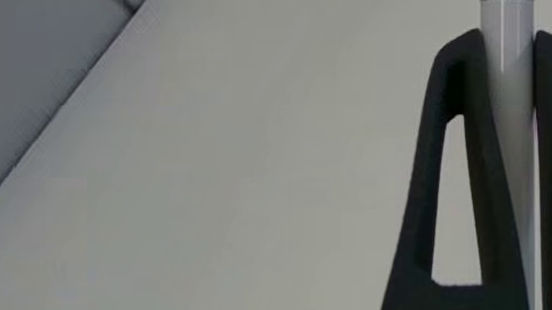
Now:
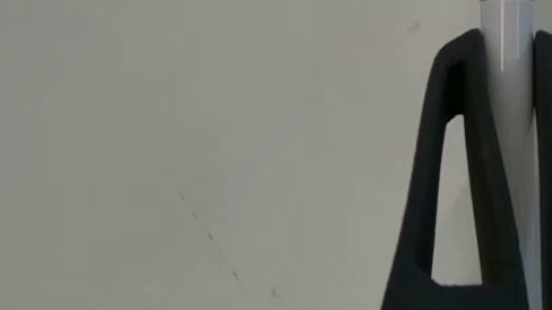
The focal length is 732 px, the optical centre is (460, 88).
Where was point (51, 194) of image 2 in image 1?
out of view
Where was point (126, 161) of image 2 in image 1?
out of view
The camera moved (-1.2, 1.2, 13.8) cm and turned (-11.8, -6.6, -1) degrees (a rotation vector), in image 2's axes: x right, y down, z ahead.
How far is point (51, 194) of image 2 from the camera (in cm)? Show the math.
Same point in image 1: out of view, so can't triangulate
Depth by eye ≈ 18.7 cm
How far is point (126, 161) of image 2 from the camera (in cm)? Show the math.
Same point in image 1: out of view, so can't triangulate
Depth by eye ≈ 18.4 cm
